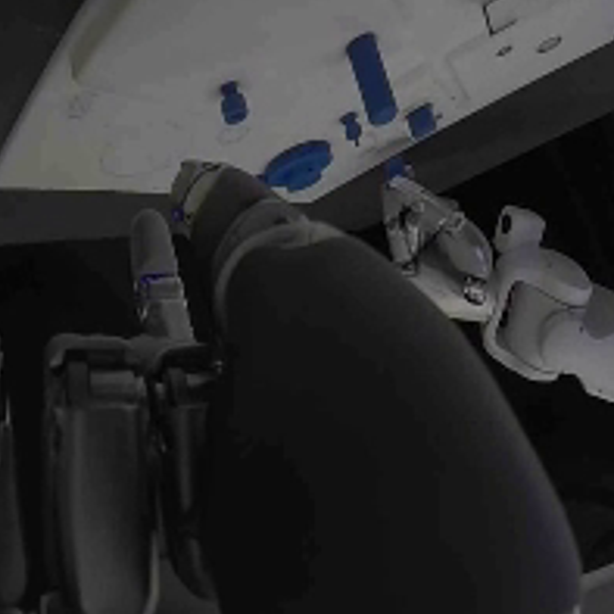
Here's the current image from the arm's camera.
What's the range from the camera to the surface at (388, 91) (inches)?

approximately 7.8 inches

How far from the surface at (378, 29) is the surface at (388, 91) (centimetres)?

approximately 2.9 centimetres

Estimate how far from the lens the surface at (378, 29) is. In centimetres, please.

approximately 19.8 centimetres

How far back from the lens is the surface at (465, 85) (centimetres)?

approximately 32.4 centimetres

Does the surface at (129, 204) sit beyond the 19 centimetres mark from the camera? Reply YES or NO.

YES

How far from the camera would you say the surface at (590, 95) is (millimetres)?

approximately 495 millimetres

